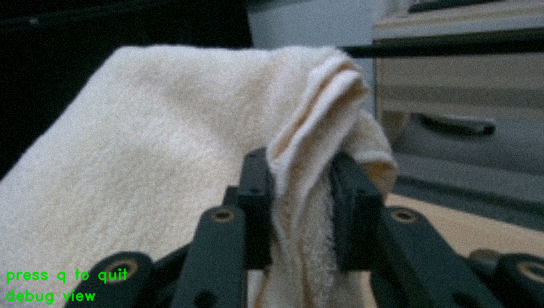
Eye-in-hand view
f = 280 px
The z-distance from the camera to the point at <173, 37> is 52.9 inches.
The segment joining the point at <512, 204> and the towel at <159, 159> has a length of 57.6 inches.
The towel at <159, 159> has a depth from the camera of 5.0 inches.
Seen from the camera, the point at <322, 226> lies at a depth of 3.5 inches.
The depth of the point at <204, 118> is 5.2 inches.
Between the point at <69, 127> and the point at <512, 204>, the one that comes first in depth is the point at <69, 127>.
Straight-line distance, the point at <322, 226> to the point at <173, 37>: 57.8 inches.
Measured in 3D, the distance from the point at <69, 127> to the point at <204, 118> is 3.1 inches.
